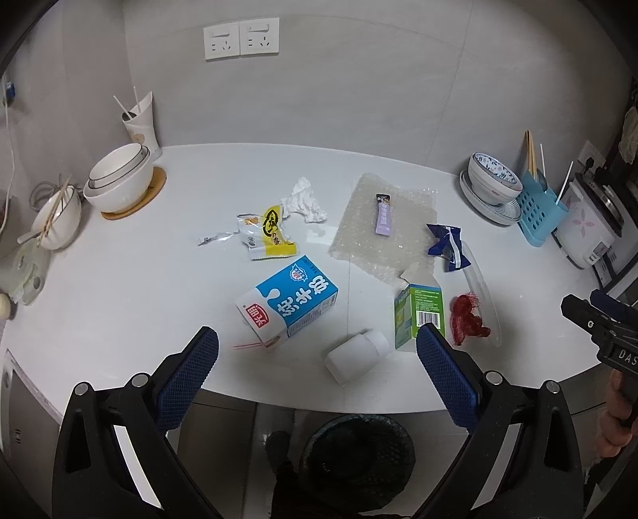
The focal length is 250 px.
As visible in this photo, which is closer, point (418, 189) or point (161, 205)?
point (161, 205)

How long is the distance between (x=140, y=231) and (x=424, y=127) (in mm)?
651

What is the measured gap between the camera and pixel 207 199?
43.4cm

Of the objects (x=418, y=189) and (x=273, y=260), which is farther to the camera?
(x=418, y=189)

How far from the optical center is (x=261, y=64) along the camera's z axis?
39.2cm

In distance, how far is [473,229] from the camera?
0.444m

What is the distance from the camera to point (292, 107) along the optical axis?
48.0 centimetres

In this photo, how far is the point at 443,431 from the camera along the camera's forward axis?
85.6 cm

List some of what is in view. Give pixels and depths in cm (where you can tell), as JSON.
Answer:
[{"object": "red net", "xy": [466, 319]}, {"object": "green box", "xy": [418, 315], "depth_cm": 27.1}, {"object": "white counter", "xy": [119, 295], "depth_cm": 30.1}, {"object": "yellow wrapper", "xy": [271, 233], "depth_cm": 37.7}, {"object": "black bin", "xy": [357, 455], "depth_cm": 61.0}, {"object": "blue wrapper", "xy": [448, 245], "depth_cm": 36.8}]

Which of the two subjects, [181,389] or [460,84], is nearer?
[181,389]

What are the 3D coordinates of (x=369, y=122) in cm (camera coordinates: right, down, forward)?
(12.1, -32.3, 49.2)

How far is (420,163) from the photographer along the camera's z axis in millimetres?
560

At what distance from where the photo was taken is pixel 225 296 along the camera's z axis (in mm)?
321

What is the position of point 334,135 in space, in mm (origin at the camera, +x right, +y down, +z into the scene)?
(44, -304, 533)

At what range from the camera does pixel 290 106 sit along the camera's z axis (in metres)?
0.478

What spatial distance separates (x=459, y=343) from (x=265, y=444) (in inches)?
36.04

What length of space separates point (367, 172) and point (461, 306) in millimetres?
350

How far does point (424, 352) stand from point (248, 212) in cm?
38.3
